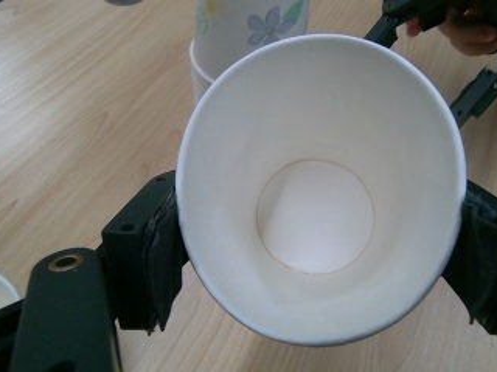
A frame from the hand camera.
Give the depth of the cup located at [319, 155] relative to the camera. 13.3 cm
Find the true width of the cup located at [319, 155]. 7.2 cm
